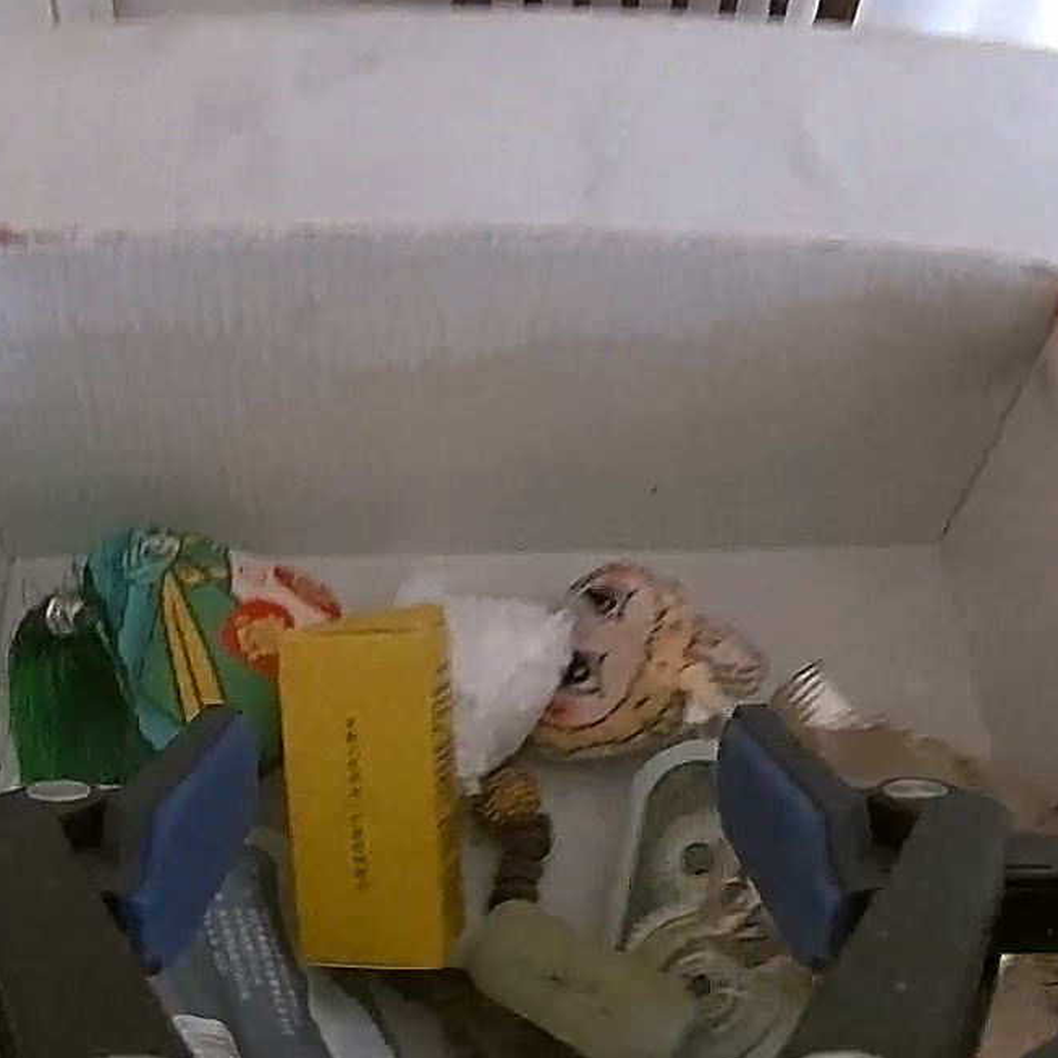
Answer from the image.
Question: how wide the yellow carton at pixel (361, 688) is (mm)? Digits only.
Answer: 33

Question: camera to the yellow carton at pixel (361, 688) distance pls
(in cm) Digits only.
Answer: 23.4

